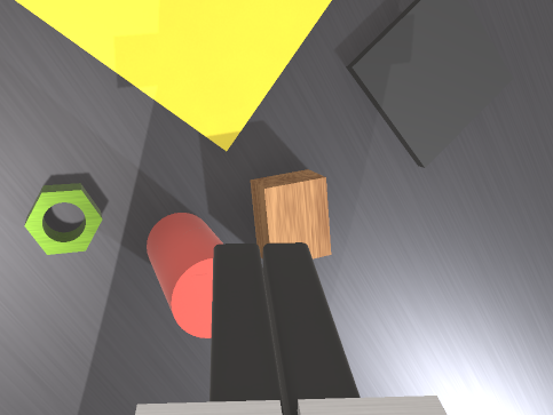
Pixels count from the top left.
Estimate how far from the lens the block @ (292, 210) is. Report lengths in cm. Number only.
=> 23.8
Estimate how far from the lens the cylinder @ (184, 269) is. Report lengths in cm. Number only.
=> 18.3
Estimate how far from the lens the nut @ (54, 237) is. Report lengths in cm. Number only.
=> 21.2
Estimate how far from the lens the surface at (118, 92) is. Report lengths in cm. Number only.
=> 21.6
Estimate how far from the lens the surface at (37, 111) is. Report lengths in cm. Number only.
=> 20.6
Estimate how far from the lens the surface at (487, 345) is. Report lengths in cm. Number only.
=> 33.0
